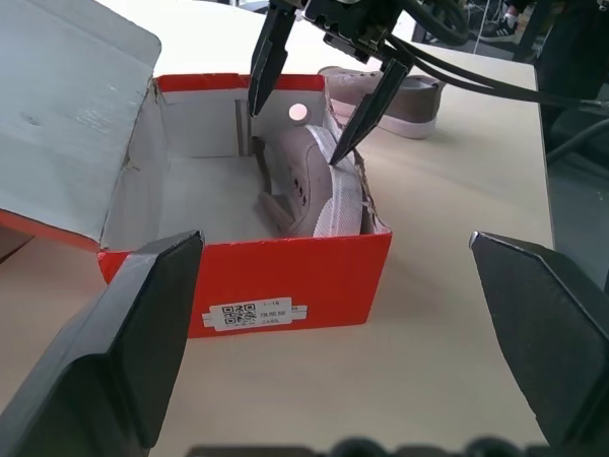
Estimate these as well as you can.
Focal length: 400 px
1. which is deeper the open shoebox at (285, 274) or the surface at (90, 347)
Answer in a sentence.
Between the open shoebox at (285, 274) and the surface at (90, 347), the object deeper in the scene is the open shoebox at (285, 274).
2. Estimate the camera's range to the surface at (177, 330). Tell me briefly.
The surface at (177, 330) sits 8.4 cm from the camera.
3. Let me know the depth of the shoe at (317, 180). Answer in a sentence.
The shoe at (317, 180) has a depth from the camera of 27.3 cm.
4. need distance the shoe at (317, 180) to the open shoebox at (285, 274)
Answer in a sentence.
Measured in 3D, the distance from the shoe at (317, 180) to the open shoebox at (285, 274) is 8.0 cm.
